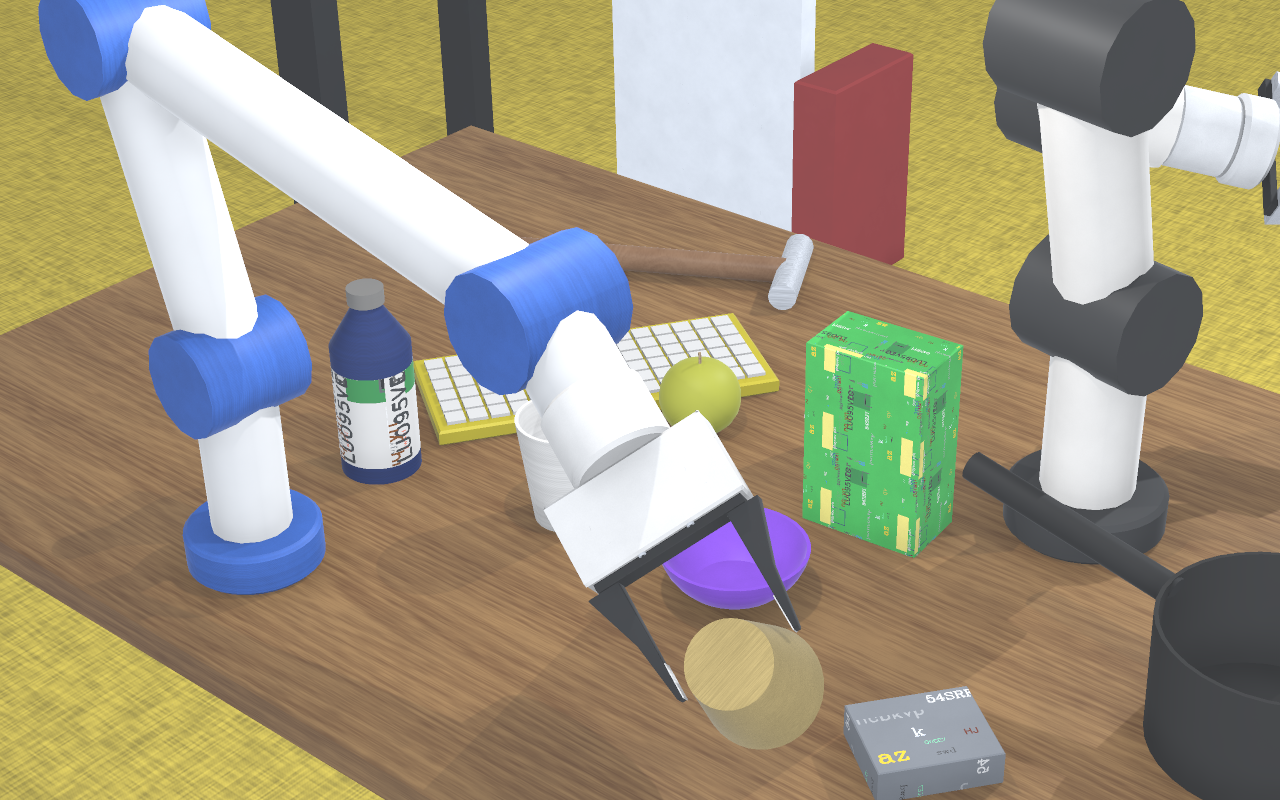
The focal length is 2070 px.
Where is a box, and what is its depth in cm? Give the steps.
Pixel: (881, 432)
Opposite edges: (871, 542), (886, 322)
Span in pixels = sqrt((886 - 871)^2 + (542 - 322)^2) = 221 px
Real span: about 17.2 cm
Depth = focal length * real span / span in pixels = 2070 * 17.2 / 221 = 161.1 cm
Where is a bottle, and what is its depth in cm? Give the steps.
Pixel: (374, 390)
Opposite edges: (364, 279), (382, 483)
Span in pixels = sqrt((382 - 364)^2 + (483 - 279)^2) = 205 px
Real span: about 17.2 cm
Depth = focal length * real span / span in pixels = 2070 * 17.2 / 205 = 173.7 cm
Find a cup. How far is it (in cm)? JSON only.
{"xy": [754, 681], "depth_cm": 115.0}
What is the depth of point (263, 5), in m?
4.889
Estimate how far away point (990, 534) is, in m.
1.609
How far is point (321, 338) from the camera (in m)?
1.908
